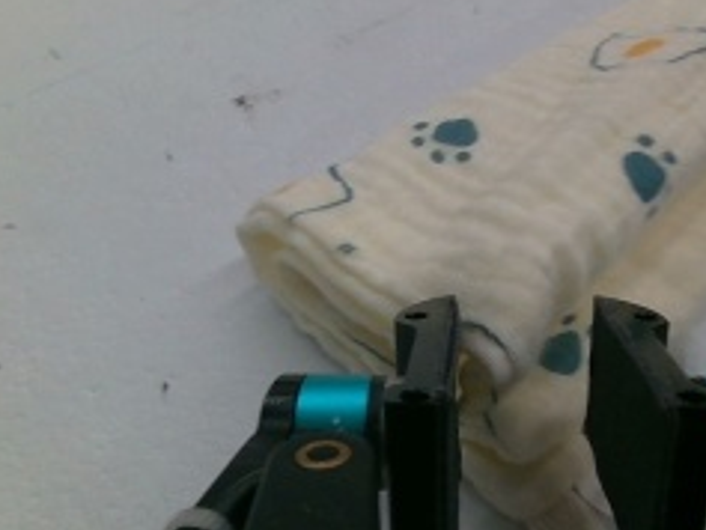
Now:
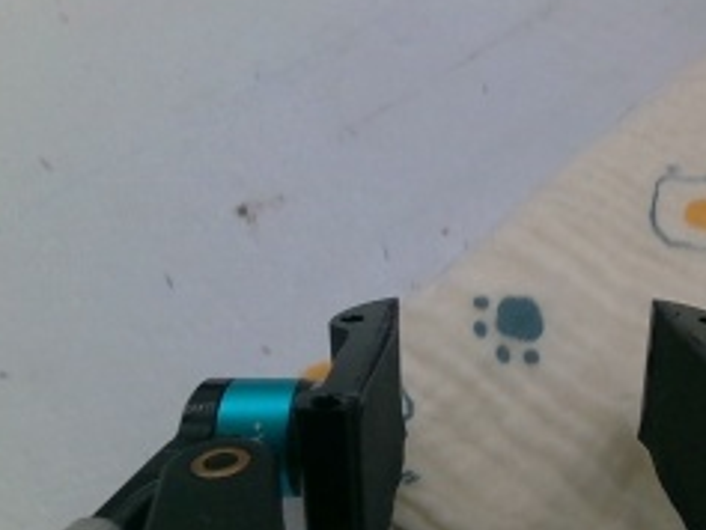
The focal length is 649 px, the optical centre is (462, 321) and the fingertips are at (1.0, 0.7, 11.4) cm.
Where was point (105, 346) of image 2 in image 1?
[107, 207]
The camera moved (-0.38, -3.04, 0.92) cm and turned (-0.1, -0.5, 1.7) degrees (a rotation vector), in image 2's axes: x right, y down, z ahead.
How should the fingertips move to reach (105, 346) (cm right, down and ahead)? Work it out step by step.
Same point in image 1: (107, 207)
Lens distortion: small
Corrected for the turn = (107, 207) rotated by (0.1, 0.5, -1.7) degrees = (111, 217)
Disparity in y = 217 - 346 = -129 px
Pixels from centre = 217 - 321 = -104 px
Depth = (focal length * move down - pixels from centre * move ahead) / disparity = (649 * (-3.04) - (-104) * 0.92) / (-129) = (-1972.96 - (-95.68)) / (-129) = -1877.28 / (-129) = 14.6 cm
Right of the camera = (x - centre x) * depth / focal length = (105 - 462) * 14.6 / 649 = -8.0 cm
Down from the camera = (y - centre y) * depth / focal length = (346 - 321) * 14.6 / 649 = 0.6 cm
Offset = (right, down, depth) - fingertips = (-8.0, 0.6, 14.6) - (1.0, 0.7, 11.4) = (-9.0, -0.1, 3.2) cm
Would closing now pinch that exact spot? no
